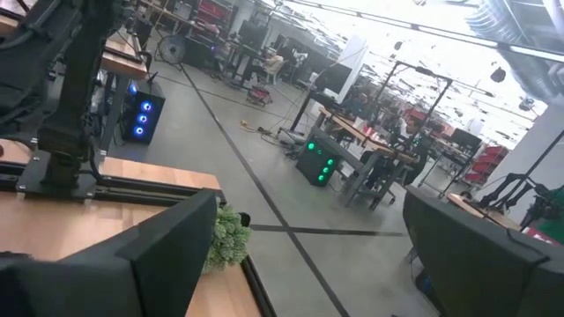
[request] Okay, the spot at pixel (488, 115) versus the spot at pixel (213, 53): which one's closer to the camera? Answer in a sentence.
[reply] Comparing the spot at pixel (488, 115) and the spot at pixel (213, 53), the smaller distance from the camera belongs to the spot at pixel (488, 115).
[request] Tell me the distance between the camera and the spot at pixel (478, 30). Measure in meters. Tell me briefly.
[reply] The spot at pixel (478, 30) sits 3.71 m from the camera.
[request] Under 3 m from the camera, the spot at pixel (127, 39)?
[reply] yes
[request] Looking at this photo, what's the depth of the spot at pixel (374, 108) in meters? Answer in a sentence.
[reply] Relative to the camera, the spot at pixel (374, 108) sits at a depth of 3.65 m.
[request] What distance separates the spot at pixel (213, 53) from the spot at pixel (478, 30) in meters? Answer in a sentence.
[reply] The vector from the spot at pixel (213, 53) to the spot at pixel (478, 30) has a length of 4.00 m.
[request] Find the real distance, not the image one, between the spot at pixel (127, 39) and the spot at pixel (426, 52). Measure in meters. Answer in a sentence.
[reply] The distance from the spot at pixel (127, 39) to the spot at pixel (426, 52) is 4.04 m.
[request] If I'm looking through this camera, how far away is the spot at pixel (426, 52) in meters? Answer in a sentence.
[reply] From where the picture was taken, the spot at pixel (426, 52) is about 4.21 m away.
